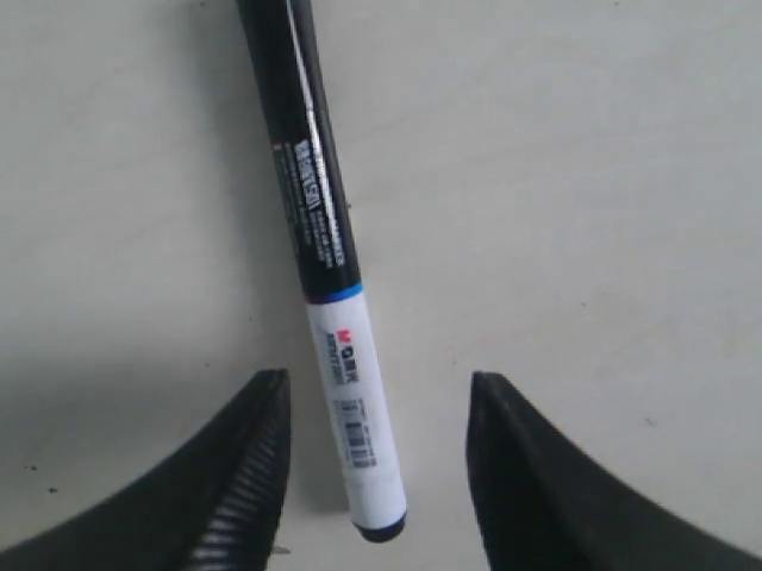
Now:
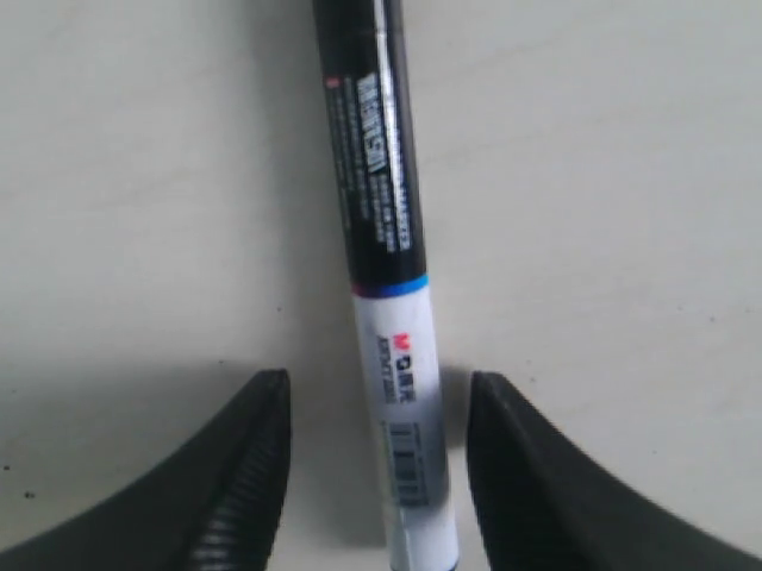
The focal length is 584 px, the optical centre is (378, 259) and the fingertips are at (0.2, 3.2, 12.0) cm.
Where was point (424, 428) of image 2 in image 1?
[367, 403]
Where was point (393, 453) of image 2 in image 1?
[345, 425]
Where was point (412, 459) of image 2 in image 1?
[360, 429]
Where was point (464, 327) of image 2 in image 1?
[395, 322]
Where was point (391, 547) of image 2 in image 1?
[352, 506]
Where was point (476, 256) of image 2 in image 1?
[400, 266]
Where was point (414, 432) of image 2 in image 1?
[359, 406]
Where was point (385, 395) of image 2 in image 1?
[335, 379]
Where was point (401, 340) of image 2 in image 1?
[344, 335]
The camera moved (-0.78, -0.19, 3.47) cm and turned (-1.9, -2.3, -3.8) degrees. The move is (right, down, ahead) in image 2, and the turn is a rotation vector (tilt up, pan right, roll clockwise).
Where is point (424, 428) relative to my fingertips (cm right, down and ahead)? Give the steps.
Match in image 1: (367, 403)
Lens distortion: small
Without the rotation = (367, 403) rotated by (1.9, 2.3, 3.8) degrees = (382, 382)
Disparity in y = 382 - 428 = -46 px
Pixels from centre = 382 - 259 = 123 px
Depth = (focal length · move down - pixels from centre · move ahead) / disparity = (584 · (-0.19) - 123 · 3.47) / (-46) = (-110.96 - 426.81) / (-46) = -537.77 / (-46) = 11.7 cm
Right of the camera = (x - centre x) · depth / focal length = (424 - 378) · 11.7 / 584 = 0.9 cm
Down from the camera = (y - centre y) · depth / focal length = (428 - 259) · 11.7 / 584 = 3.4 cm
From the fingertips = (right, down, depth) - fingertips = (0.9, 3.4, 11.7) - (0.2, 3.2, 12.0) = (0.7, 0.2, -0.3) cm
Is that point where the fingertips would close? yes
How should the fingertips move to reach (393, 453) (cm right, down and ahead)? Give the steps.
Match in image 1: (345, 425)
Lens distortion: small
Without the rotation = (345, 425) rotated by (1.9, 2.3, 3.8) degrees = (358, 402)
Disparity in y = 402 - 453 = -51 px
Pixels from centre = 402 - 259 = 143 px
Depth = (focal length · move down - pixels from centre · move ahead) / disparity = (584 · (-0.19) - 143 · 3.47) / (-51) = (-110.96 - 496.21) / (-51) = -607.17 / (-51) = 11.9 cm
Right of the camera = (x - centre x) · depth / focal length = (393 - 378) · 11.9 / 584 = 0.3 cm
Down from the camera = (y - centre y) · depth / focal length = (453 - 259) · 11.9 / 584 = 4.0 cm
From the fingertips = (right, down, depth) - fingertips = (0.3, 4.0, 11.9) - (0.2, 3.2, 12.0) = (0.1, 0.8, -0.1) cm
Is that point where the fingertips would close? yes
